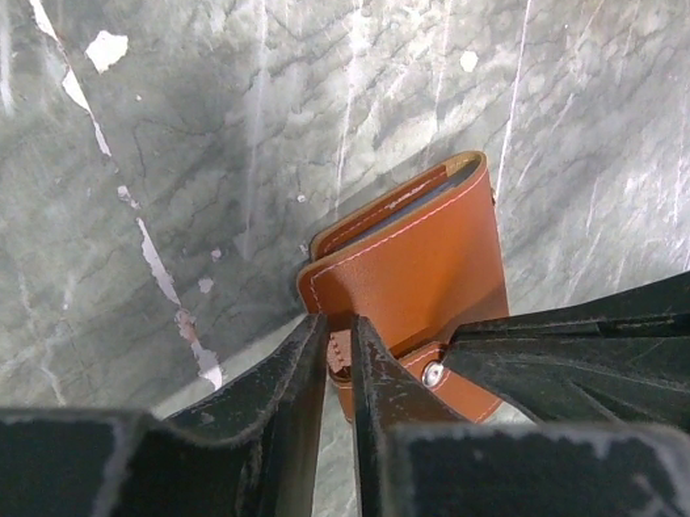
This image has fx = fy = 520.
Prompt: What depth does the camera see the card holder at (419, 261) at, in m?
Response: 0.158 metres.

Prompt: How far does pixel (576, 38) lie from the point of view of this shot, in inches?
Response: 7.9 inches.

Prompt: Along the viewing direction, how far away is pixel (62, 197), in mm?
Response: 112 millimetres.

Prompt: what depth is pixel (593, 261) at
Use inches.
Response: 10.5 inches.

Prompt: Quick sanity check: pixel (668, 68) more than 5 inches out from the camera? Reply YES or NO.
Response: YES.

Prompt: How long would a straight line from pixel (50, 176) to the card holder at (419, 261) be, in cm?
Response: 9.9 centimetres.

